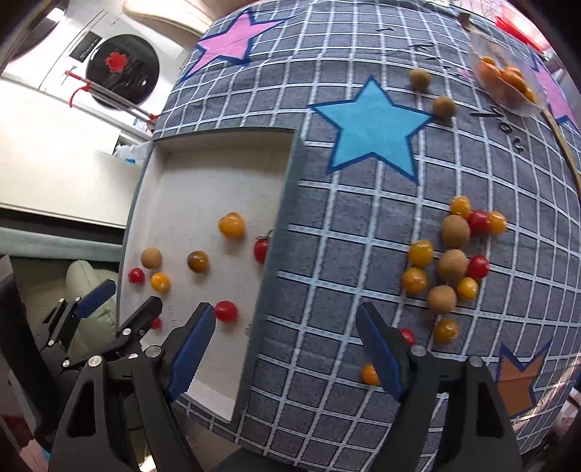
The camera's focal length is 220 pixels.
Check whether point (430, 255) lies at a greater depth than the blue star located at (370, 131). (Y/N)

N.

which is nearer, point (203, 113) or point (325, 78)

point (325, 78)

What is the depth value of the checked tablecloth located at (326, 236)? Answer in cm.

19.3

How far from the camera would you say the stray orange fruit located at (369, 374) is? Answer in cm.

15.6

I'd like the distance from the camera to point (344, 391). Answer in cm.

17.4

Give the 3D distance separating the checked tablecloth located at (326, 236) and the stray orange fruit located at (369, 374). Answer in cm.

12.6

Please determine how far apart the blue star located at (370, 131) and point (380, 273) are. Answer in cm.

13.5

